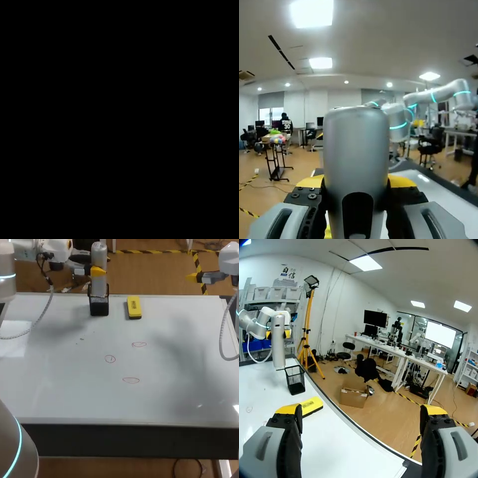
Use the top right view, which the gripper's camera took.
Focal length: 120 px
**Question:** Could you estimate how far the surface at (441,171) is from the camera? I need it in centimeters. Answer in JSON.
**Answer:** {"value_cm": 190.7}

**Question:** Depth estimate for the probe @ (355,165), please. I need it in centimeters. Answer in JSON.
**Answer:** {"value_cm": 7.1}

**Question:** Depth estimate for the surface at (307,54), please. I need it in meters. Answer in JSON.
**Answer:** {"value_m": 2.371}

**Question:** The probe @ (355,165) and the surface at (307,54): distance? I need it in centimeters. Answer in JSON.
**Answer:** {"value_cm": 302.7}

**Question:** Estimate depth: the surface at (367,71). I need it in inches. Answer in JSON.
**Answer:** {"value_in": 143.2}

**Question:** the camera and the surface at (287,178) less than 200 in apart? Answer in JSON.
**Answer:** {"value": true}

